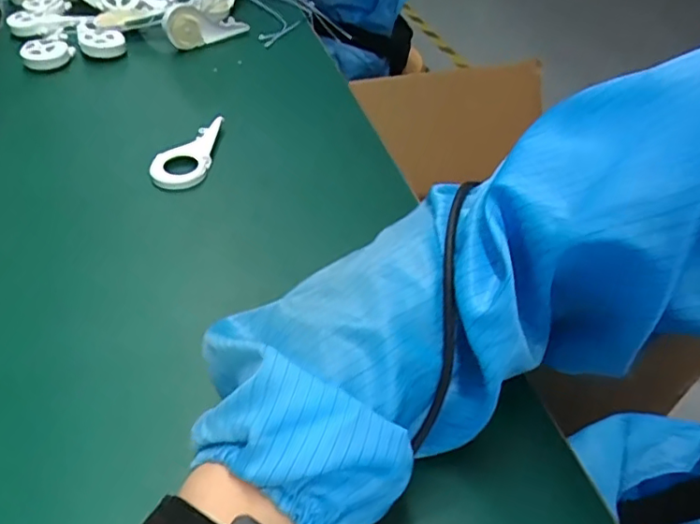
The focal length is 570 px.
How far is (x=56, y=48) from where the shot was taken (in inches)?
22.98

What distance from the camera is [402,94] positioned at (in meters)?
1.122

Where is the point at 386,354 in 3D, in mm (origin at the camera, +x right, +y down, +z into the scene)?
(16, 40, 250)

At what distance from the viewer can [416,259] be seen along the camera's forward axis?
0.896 ft

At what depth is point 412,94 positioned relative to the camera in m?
1.115

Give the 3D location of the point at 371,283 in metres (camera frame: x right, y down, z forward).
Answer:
(0.010, 0.010, 0.269)

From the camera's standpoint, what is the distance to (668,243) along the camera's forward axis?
0.208 m

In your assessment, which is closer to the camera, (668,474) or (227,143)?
(668,474)

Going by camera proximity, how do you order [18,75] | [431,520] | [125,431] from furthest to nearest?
[18,75] > [125,431] > [431,520]

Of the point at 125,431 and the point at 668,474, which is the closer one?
the point at 125,431

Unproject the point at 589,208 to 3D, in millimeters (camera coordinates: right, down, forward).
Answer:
(92, -21, 222)

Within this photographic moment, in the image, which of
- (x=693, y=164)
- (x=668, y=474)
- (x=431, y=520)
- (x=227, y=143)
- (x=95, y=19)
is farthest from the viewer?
(x=95, y=19)

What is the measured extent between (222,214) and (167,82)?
0.664 feet

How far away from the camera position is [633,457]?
0.436 meters

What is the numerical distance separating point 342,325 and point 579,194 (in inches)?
4.47

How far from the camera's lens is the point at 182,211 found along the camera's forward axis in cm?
45.6

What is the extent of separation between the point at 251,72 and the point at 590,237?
0.460m

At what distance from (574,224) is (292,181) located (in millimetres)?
321

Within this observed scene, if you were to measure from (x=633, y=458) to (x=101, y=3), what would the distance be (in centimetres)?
70.0

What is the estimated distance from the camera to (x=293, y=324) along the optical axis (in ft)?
0.874

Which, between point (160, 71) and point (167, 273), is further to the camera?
point (160, 71)

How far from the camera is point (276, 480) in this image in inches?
8.38

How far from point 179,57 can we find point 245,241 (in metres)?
0.272
